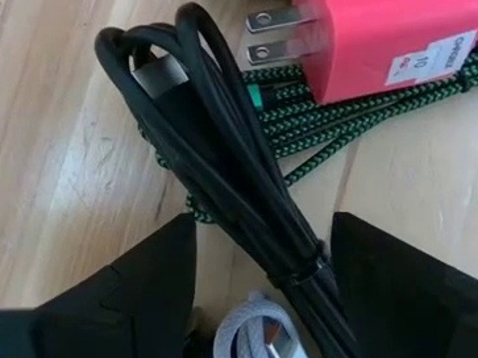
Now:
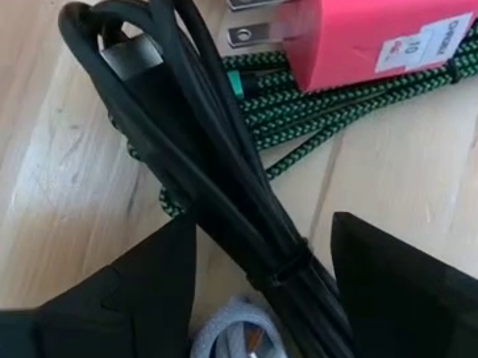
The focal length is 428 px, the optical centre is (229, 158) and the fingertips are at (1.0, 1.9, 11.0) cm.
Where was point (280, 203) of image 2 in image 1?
[298, 208]
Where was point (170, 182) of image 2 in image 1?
[195, 189]
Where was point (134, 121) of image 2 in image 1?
[162, 134]
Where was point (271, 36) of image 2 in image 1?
[288, 53]
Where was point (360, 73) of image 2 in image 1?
[371, 86]
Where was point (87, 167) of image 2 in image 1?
[119, 174]
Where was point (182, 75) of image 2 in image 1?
[205, 93]
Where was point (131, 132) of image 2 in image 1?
[159, 143]
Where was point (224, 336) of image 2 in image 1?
[244, 329]
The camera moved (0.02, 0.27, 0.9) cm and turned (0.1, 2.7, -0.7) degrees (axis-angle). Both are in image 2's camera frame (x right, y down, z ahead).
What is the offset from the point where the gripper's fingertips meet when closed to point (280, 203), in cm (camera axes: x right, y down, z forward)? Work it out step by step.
In image 1: (298, 208)
Lens distortion: small
With the camera's turn undone = (298, 208) rotated by (-0.1, -2.7, 0.7) degrees = (277, 209)
Parallax in y = 209 − 203 = 6 px, too small to triangulate
Depth ≈ 11.7 cm
Right of the camera = (x − centre x) × depth ÷ focal length = (280 − 229) × 11.7 ÷ 428 = 1.4 cm
Down from the camera = (y − centre y) × depth ÷ focal length = (203 − 158) × 11.7 ÷ 428 = 1.2 cm
From the fingertips = (right, down, depth) − fingertips = (1.4, 1.2, 11.7) − (1.0, 1.9, 11.0) = (0.4, -0.7, 0.7) cm
Would closing now pinch that exact spot? maybe
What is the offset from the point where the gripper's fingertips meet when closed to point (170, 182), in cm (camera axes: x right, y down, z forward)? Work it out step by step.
In image 1: (195, 189)
Lens distortion: small
With the camera's turn undone = (195, 189) rotated by (-0.1, -2.7, 0.7) degrees = (174, 189)
Parallax in y = 189 − 182 = 7 px, too small to triangulate
Depth ≈ 11.2 cm
Right of the camera = (x − centre x) × depth ÷ focal length = (170 − 229) × 11.2 ÷ 428 = -1.5 cm
Down from the camera = (y − centre y) × depth ÷ focal length = (182 − 158) × 11.2 ÷ 428 = 0.6 cm
From the fingertips = (right, down, depth) − fingertips = (-1.5, 0.6, 11.2) − (1.0, 1.9, 11.0) = (-2.5, -1.3, 0.2) cm
Would closing now pinch that exact spot? maybe
